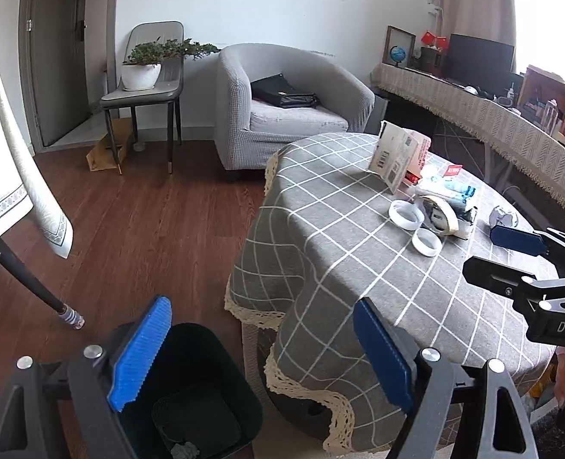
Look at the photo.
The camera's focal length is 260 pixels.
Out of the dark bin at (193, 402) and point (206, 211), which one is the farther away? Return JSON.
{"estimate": "point (206, 211)"}
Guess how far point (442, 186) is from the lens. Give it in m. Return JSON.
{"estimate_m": 0.30}
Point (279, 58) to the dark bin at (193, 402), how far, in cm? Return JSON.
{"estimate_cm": 166}
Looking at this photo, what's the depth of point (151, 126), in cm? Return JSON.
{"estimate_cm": 152}
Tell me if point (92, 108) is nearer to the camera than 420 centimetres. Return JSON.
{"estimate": true}
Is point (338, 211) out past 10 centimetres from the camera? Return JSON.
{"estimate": true}
